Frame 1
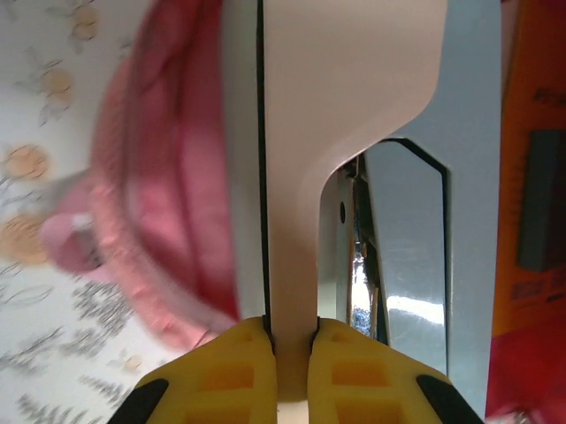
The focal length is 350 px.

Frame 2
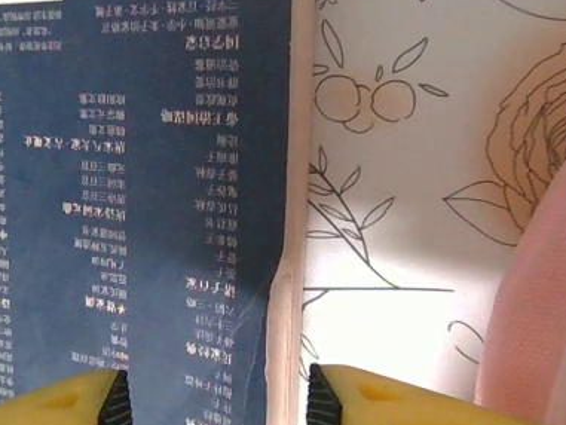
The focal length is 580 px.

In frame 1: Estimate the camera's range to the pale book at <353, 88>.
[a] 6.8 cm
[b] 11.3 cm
[a]
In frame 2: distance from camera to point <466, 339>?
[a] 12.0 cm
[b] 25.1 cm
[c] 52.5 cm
[a]
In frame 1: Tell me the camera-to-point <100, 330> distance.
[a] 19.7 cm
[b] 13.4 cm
[a]
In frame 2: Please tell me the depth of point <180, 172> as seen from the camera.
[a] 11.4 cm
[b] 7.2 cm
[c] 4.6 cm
[a]
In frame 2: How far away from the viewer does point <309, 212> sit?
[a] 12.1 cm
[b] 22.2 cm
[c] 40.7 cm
[a]
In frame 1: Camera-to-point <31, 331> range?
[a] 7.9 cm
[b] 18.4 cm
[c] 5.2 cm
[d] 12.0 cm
[b]
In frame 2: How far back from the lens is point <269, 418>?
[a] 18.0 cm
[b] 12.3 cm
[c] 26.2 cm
[b]
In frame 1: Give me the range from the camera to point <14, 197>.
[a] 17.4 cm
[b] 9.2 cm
[a]
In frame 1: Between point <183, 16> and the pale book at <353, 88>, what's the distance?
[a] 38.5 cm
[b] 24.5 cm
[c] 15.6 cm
[c]
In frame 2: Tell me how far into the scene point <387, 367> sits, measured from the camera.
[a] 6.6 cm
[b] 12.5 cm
[b]
